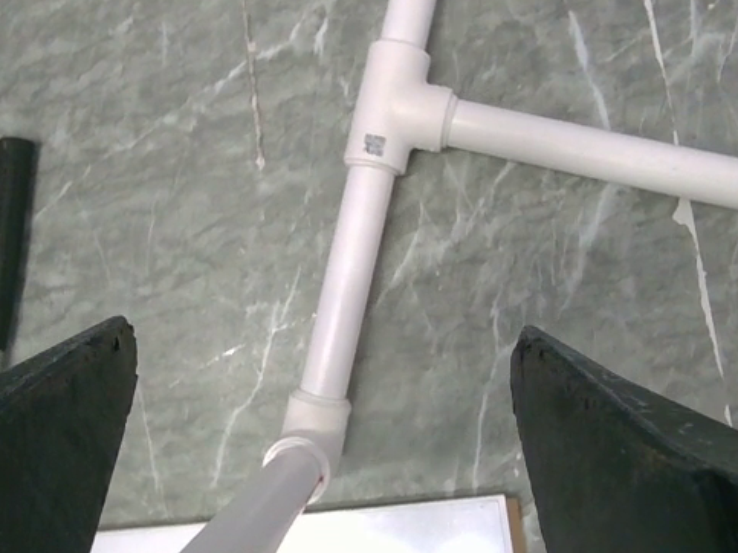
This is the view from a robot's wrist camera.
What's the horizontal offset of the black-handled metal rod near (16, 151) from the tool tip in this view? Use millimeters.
left by 192
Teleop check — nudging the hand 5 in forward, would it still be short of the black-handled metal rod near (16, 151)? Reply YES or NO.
YES
